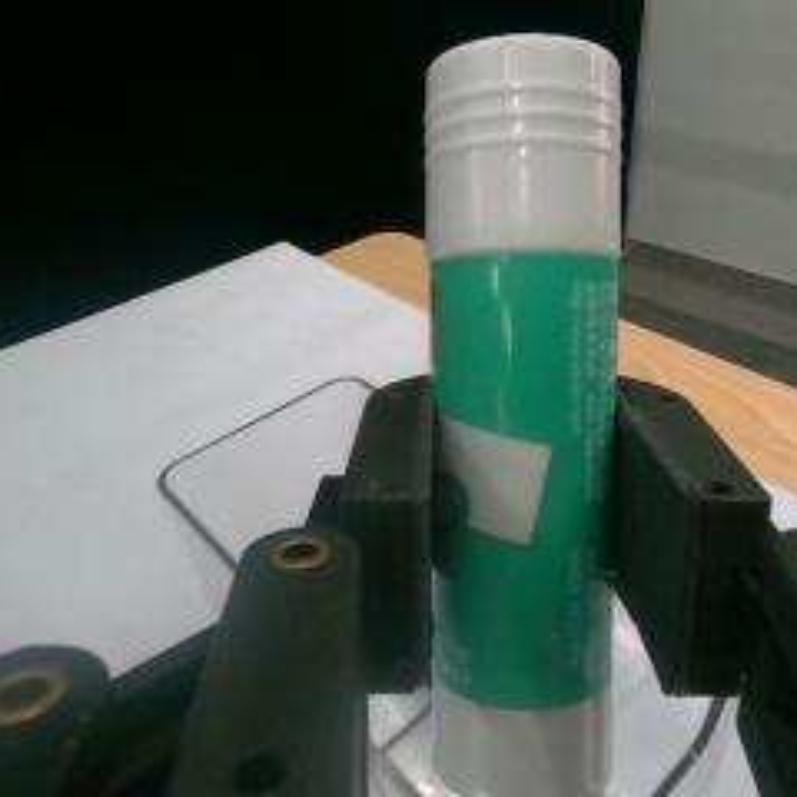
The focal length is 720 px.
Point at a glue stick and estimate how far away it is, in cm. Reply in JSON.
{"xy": [523, 91], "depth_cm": 8.7}
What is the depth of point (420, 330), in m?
0.430
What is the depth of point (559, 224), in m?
0.089
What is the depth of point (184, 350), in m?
0.424
